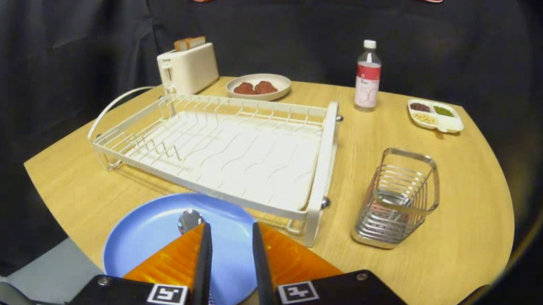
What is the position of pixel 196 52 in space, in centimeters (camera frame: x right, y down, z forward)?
(-21.7, -34.6, 60.2)

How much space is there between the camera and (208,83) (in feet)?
2.312

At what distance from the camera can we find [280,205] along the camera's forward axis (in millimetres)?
300

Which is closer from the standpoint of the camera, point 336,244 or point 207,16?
point 336,244

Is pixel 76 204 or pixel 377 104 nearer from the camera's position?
pixel 76 204

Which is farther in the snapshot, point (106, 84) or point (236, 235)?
point (106, 84)

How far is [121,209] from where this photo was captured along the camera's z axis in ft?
0.922

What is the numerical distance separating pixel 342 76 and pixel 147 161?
0.647 metres

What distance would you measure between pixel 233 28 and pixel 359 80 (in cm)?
54.6

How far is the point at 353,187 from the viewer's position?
32.1 centimetres

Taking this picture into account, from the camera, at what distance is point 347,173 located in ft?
1.142

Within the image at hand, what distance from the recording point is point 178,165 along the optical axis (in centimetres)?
36.9

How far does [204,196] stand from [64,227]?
0.811ft

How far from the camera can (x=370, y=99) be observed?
1.626 feet

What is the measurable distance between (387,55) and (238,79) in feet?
1.614

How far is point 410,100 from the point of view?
0.529 meters

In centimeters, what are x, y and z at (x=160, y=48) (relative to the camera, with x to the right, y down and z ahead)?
(-51.7, -57.7, 90.1)

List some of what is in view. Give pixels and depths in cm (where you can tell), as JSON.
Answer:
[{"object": "cream toaster", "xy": [188, 66], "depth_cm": 58.7}, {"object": "clear bottle", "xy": [368, 75]}, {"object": "shallow bowl", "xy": [258, 87], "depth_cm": 64.7}, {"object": "white wire dish rack", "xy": [221, 148]}, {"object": "small divided tray", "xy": [435, 114]}, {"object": "wooden tabletop", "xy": [445, 236]}]
